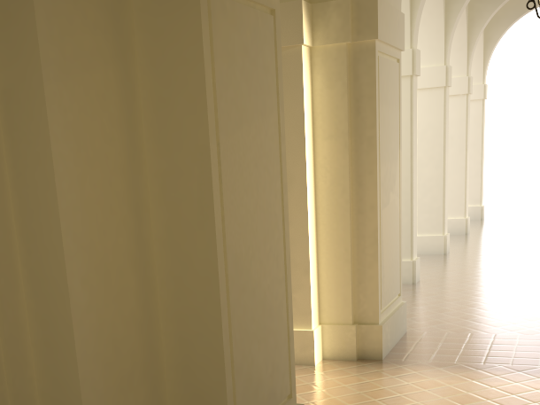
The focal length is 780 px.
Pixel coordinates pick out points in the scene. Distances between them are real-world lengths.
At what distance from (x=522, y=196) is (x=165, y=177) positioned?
101 feet

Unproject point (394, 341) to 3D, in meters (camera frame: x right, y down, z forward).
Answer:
(1.59, 1.75, 9.84)

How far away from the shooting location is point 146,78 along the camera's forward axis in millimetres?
5016

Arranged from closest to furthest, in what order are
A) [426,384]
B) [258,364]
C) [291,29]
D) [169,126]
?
[169,126] < [258,364] < [426,384] < [291,29]

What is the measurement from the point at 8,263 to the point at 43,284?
0.22 meters

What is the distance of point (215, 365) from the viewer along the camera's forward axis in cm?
501

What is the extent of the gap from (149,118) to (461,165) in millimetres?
17394

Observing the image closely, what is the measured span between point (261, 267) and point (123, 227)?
4.18 feet

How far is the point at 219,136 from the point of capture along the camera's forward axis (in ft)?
16.5

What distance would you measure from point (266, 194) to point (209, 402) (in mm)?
1600

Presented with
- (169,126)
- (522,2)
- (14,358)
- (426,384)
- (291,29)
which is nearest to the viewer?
(14,358)

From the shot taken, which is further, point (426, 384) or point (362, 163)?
point (362, 163)

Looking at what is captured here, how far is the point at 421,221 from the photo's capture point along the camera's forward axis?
59.2 feet

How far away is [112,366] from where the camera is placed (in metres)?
4.53

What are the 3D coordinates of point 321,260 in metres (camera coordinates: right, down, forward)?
(0.62, 0.69, 9.33)

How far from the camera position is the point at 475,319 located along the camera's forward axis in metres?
11.1

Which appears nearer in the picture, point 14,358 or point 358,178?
point 14,358

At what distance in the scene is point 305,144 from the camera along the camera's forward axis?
29.5 feet

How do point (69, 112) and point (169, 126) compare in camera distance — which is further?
point (169, 126)

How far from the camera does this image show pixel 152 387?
4.98 meters

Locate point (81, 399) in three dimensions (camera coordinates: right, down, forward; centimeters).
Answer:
(-106, 109, 421)

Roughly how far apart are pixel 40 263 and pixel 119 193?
2.37ft

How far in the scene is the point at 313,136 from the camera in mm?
9256
